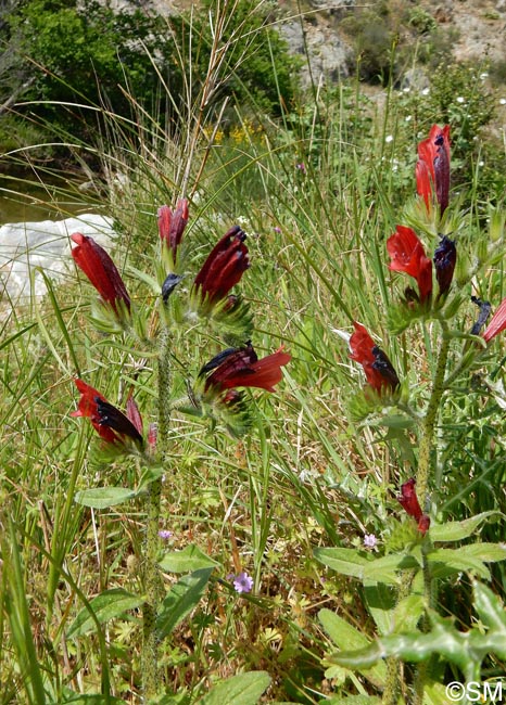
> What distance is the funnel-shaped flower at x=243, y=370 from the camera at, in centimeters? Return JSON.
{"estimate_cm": 42.7}
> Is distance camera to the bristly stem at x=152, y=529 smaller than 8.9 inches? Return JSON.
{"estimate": false}
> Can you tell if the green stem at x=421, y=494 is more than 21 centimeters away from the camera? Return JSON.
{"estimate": true}
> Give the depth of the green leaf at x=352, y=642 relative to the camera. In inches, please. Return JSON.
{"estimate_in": 17.5}
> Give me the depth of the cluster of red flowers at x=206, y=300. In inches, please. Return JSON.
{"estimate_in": 16.8}
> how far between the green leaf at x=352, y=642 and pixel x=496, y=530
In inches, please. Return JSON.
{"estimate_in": 4.3}
